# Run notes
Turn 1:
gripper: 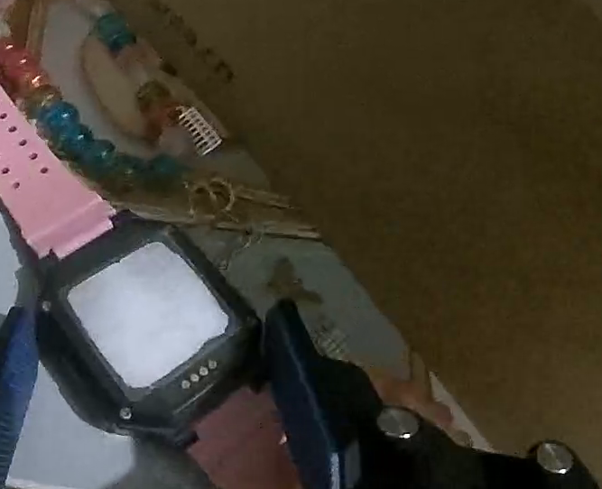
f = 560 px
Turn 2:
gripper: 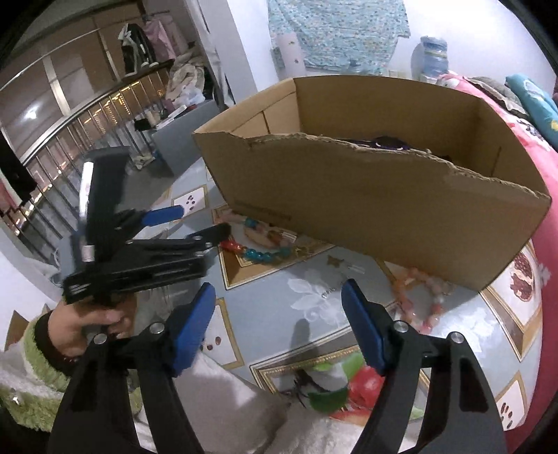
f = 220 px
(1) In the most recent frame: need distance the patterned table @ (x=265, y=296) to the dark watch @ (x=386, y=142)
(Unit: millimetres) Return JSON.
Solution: {"result_mm": 274}
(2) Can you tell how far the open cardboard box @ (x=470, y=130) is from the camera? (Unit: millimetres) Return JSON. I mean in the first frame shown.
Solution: {"result_mm": 93}
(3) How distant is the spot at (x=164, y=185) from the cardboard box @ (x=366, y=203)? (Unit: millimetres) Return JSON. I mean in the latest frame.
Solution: {"result_mm": 1644}
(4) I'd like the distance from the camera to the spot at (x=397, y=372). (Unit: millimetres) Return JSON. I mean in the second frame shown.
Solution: {"result_mm": 48}
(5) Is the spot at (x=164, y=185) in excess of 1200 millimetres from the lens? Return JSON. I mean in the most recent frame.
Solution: {"result": true}
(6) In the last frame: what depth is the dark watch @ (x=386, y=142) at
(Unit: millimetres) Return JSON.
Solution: {"result_mm": 271}
